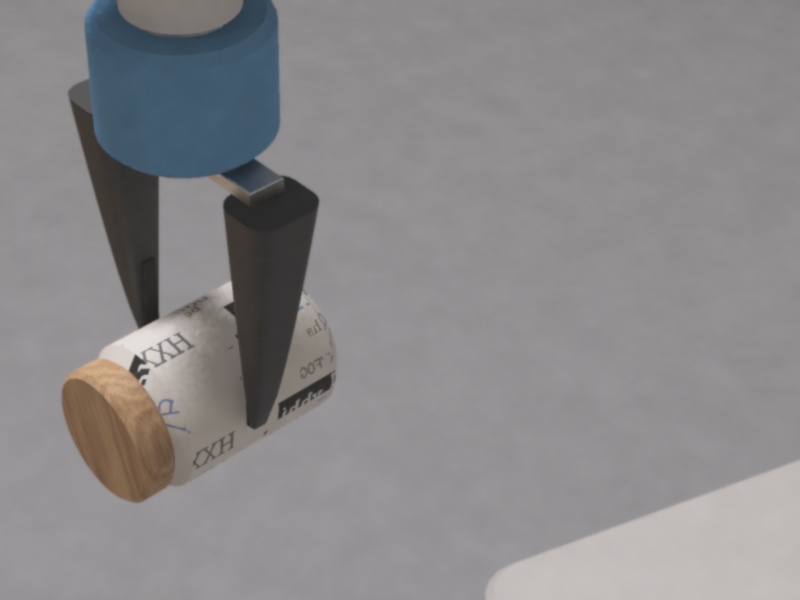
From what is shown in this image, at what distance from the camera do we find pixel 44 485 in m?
2.099

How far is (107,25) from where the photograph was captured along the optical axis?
0.600 metres

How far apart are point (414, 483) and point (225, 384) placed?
4.819ft

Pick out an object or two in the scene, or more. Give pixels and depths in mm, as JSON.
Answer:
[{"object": "jar", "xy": [185, 395], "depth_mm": 678}]

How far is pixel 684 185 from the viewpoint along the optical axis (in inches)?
105.11

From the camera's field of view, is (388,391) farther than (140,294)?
Yes

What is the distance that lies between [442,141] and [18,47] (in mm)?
692

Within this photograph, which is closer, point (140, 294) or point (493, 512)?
point (140, 294)

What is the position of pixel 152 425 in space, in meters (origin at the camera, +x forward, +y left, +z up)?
(0.672, 0.092, -0.046)

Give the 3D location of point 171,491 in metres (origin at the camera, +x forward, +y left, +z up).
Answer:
(2.105, 0.265, -0.222)

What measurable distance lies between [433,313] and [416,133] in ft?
1.410

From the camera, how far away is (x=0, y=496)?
2080 millimetres

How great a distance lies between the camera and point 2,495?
208.1cm

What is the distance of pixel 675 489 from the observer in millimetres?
2164

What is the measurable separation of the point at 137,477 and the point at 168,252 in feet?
5.898

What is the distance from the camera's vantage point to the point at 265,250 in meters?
0.613

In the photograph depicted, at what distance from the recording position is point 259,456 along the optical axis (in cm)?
216.0

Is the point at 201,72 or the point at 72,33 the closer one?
the point at 201,72
